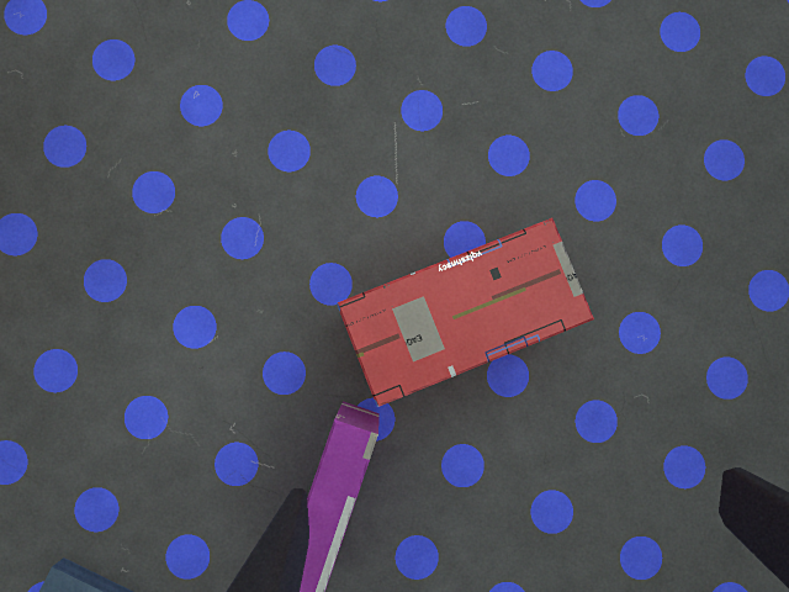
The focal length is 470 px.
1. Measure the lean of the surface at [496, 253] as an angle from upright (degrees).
90 degrees
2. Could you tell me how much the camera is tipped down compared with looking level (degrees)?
87 degrees
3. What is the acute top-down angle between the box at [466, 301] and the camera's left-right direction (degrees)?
22 degrees
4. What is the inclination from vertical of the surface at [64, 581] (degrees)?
89 degrees
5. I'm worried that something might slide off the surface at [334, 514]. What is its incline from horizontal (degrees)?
0 degrees
